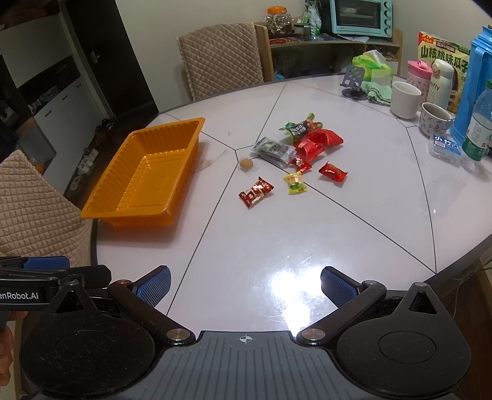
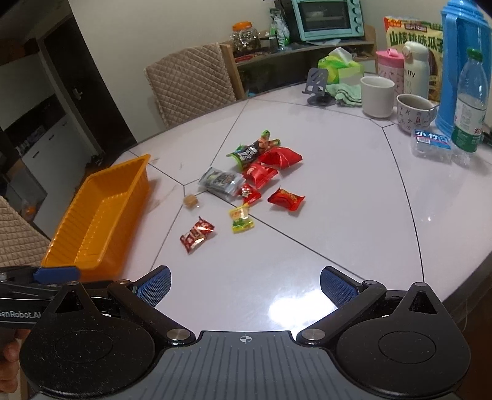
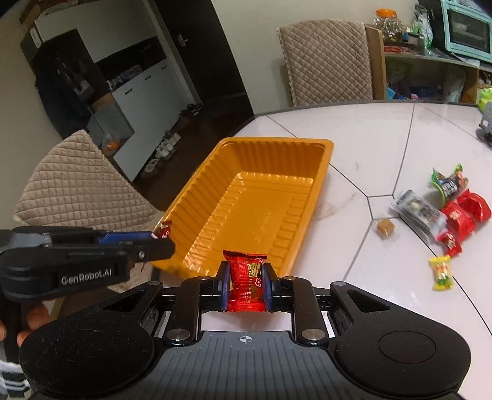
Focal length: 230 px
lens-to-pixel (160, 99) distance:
92.0 inches.
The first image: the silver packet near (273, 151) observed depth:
17.1 inches.
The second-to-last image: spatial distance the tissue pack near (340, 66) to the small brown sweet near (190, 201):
22.4 inches.
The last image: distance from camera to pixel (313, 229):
12.8 inches.
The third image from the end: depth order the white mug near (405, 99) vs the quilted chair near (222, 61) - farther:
The quilted chair.
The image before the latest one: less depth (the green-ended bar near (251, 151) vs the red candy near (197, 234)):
The red candy.
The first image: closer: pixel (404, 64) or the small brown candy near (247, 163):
The small brown candy near (247, 163).
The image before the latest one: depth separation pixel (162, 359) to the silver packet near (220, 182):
13.4 inches.
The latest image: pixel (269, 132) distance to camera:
21.1 inches.
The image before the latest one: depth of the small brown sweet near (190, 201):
15.4 inches.
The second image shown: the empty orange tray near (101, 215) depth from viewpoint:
18.4 inches.
